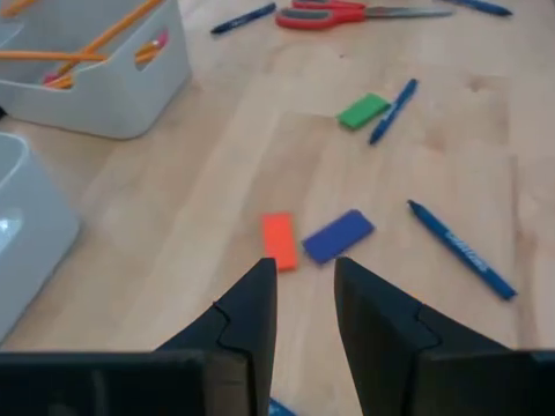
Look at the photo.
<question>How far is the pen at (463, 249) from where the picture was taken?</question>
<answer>9.4 inches</answer>
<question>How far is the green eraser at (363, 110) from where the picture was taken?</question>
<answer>12.9 inches</answer>
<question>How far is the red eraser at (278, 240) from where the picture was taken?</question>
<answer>10.2 inches</answer>
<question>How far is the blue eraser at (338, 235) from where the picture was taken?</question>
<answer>10.2 inches</answer>
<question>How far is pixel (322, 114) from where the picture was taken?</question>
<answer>13.3 inches</answer>
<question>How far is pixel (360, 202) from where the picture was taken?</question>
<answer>10.9 inches</answer>
